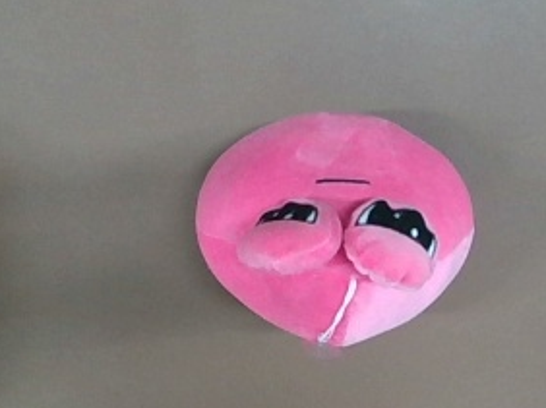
**I'm about to grab the pink plush at pixel column 335, row 223. How wide is it?**
17.5 cm

**The dark eye at pixel column 378, row 213 to the pink plush at pixel column 335, row 223, how far?**
2.6 cm

**Quick one: depth of the pink plush at pixel column 335, row 223?**
42.9 cm

**What's the range from the camera to the dark eye at pixel column 378, row 213?**
43.4 cm

